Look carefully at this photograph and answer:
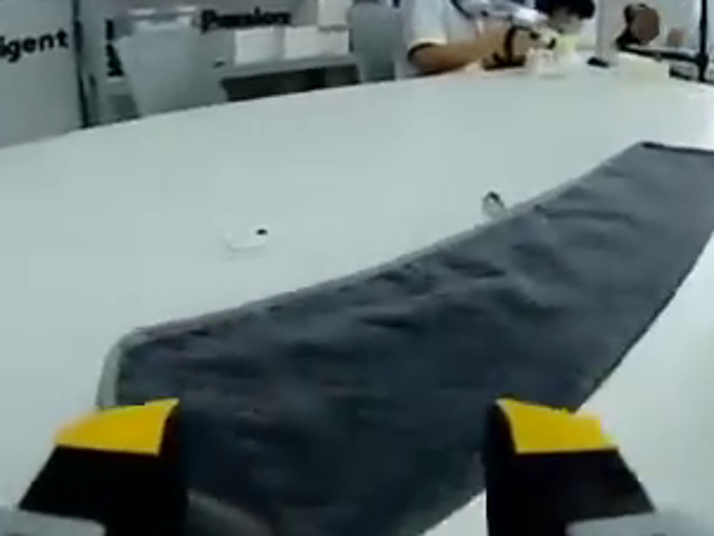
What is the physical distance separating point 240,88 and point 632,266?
2552 millimetres

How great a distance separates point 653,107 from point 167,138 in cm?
99.5

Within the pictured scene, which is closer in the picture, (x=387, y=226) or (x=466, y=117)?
(x=387, y=226)

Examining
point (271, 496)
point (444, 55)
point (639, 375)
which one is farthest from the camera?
point (444, 55)

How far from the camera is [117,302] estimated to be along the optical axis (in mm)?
322

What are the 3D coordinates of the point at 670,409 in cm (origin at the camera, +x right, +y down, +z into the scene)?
(16.3, 8.2, 22.0)

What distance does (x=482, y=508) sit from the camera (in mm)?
187

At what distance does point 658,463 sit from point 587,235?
21.5 cm

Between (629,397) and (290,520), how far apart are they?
18.2 centimetres

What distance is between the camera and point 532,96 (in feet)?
3.341

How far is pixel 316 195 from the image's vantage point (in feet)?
1.635

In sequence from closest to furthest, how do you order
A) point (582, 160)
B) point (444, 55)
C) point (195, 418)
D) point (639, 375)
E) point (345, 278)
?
point (195, 418) < point (639, 375) < point (345, 278) < point (582, 160) < point (444, 55)

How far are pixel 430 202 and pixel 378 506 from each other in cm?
34.2

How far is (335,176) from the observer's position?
1.801ft

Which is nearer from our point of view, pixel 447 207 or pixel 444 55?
pixel 447 207

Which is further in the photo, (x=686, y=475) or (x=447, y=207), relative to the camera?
(x=447, y=207)

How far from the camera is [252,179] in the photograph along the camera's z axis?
21.53 inches

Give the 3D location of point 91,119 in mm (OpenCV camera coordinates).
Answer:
(-1336, -690, 2164)

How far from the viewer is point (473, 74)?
1.308 m

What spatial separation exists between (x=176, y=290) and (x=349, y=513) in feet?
0.732

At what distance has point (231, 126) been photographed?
0.779 metres

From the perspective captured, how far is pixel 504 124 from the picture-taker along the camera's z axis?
762mm

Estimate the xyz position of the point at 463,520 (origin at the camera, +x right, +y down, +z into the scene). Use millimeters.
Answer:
(42, 105, 183)
